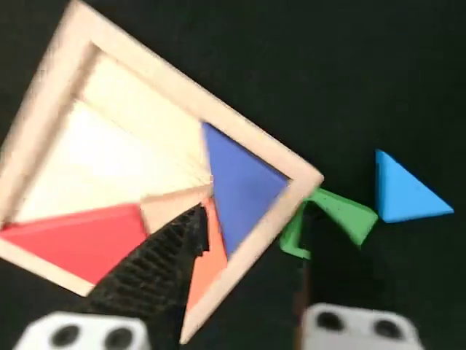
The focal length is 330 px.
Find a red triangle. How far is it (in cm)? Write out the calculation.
Pixel: (81, 241)
Edge pixels: (69, 213), (81, 278)
Size in pixels = sqrt((81 - 69)^2 + (278 - 213)^2) = 66 px
True size: about 3.4 cm
Depth = focal length * true size / size in pixels = 330 * 3.4 / 66 = 17.0 cm
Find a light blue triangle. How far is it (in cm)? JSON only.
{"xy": [404, 192], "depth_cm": 15.9}
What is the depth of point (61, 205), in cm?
16.0
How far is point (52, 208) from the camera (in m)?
0.161
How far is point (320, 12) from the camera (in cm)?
13.8
